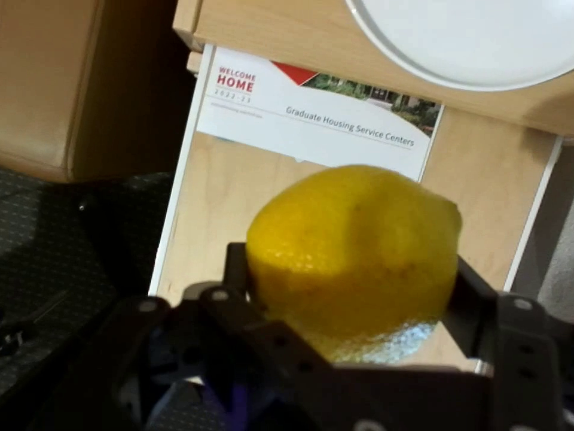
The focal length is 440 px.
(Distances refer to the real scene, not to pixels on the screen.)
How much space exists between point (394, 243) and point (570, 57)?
1.129 ft

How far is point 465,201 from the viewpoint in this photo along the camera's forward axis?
0.443 meters

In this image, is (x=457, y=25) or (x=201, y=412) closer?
(x=457, y=25)

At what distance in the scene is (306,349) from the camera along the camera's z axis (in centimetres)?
9.1

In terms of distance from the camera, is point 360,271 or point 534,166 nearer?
point 360,271

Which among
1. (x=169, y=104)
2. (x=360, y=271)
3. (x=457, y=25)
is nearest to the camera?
(x=360, y=271)

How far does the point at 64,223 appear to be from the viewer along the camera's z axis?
1.157m

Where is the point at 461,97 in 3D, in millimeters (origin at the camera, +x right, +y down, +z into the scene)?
(152, -103, 393)

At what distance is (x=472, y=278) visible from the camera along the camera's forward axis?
0.142 meters

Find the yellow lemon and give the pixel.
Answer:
(352, 240)

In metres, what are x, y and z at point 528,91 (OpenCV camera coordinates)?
(0.211, -0.109, 0.396)

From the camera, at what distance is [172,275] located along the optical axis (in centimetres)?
45.4

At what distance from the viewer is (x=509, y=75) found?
381mm

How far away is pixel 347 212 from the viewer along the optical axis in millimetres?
137

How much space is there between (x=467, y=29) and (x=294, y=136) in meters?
0.173

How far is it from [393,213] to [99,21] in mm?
395

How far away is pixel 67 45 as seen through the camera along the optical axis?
0.418 m

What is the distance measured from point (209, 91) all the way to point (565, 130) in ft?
1.060
